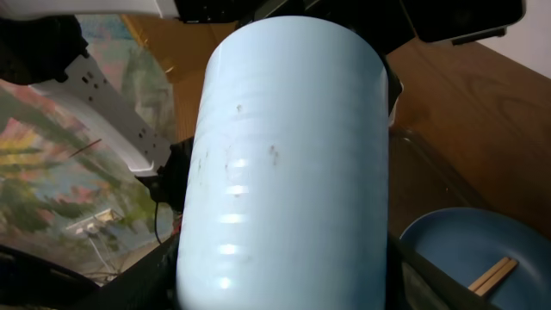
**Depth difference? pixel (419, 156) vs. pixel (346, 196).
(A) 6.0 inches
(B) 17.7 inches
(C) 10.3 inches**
B

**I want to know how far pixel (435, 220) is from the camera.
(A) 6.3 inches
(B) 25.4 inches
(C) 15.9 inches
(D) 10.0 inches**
C

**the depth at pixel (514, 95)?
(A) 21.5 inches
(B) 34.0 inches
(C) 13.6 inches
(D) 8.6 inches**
A

